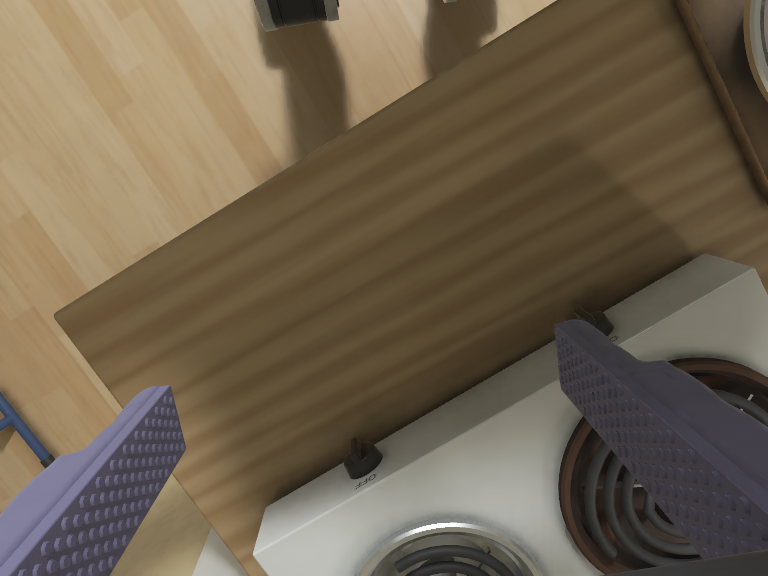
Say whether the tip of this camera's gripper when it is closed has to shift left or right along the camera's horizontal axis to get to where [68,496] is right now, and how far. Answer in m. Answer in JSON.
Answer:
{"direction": "left", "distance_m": 0.065}

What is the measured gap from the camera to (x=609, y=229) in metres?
0.49

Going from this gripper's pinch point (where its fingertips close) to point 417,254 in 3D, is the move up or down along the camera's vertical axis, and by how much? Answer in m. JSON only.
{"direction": "up", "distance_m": 0.060}

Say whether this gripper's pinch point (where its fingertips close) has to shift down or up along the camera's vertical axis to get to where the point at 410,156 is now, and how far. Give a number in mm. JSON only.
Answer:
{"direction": "up", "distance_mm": 135}

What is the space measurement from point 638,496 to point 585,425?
10.6 centimetres

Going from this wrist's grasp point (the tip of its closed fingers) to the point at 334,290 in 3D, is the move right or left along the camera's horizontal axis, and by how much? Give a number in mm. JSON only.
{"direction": "left", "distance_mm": 35}

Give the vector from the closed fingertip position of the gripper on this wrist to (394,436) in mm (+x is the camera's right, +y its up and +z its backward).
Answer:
(14, -89, -297)

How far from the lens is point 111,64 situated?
4.112 ft

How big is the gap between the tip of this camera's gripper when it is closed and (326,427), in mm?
325

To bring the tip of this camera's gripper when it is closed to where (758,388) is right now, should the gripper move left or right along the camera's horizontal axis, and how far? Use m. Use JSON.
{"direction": "right", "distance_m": 0.276}

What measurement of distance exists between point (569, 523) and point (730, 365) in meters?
0.16

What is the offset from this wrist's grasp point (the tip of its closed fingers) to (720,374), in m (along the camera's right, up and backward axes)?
(0.248, -0.029, -0.232)

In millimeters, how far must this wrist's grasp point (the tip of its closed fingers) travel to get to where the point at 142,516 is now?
78

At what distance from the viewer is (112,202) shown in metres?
1.31

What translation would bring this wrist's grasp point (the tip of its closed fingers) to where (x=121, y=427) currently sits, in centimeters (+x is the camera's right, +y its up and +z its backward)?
(-6.8, -0.6, 3.5)

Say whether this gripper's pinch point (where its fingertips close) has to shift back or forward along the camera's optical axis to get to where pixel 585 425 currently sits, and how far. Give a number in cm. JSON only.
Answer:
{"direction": "forward", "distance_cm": 23.0}

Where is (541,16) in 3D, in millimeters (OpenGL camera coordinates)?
(117, 201, -451)

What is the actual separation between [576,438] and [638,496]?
0.10m

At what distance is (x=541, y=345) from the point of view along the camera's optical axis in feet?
1.66

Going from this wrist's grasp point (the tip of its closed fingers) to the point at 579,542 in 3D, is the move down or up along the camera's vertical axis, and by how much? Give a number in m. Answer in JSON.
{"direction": "down", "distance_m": 0.157}
